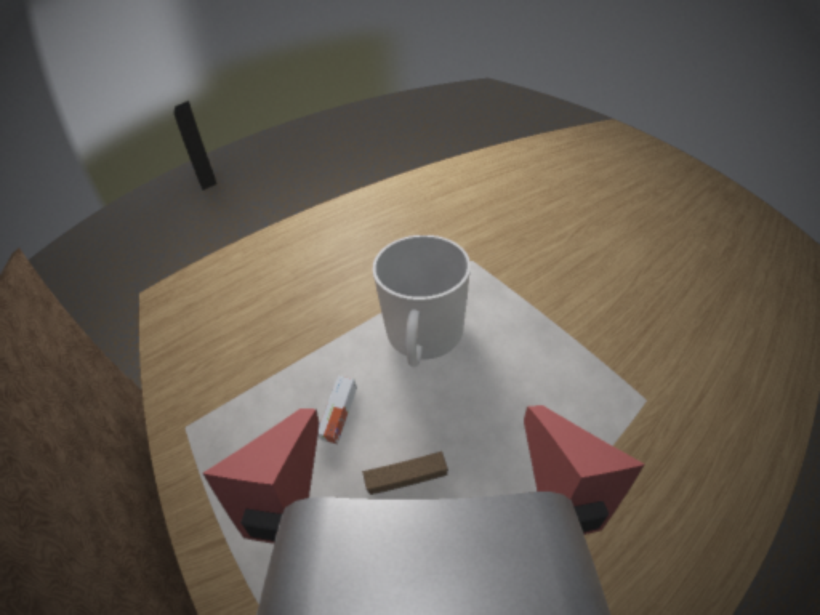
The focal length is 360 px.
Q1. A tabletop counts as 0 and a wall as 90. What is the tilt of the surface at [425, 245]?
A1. Approximately 88°

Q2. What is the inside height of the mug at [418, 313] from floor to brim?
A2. Approximately 9.6 cm

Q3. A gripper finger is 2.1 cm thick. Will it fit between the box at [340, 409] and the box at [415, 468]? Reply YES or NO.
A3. YES

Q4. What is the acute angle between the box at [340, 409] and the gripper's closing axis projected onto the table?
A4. Approximately 77°

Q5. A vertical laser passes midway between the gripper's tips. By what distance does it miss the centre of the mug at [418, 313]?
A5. Approximately 20.8 cm

